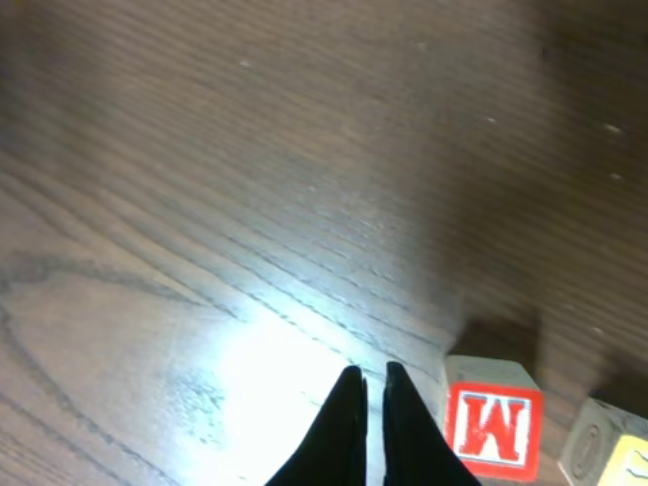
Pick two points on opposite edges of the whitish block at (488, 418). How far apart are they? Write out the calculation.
Real size ≈ 3.1 cm
Opposite edges: (444, 415), (540, 422)
Size in the image = sqrt((540 - 444)^2 + (422 - 415)^2) = 96 px
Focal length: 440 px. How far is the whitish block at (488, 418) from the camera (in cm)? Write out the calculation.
Distance from the camera = focal length * real size / size in the image = 440 * 3.1 / 96 = 14.2 cm
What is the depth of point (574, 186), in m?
0.165
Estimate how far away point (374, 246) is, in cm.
17.4
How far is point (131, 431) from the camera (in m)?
0.189
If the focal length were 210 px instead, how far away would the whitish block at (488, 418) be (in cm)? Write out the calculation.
Distance from the camera = focal length * real size / size in the image = 210 * 3.1 / 96 = 6.8 cm
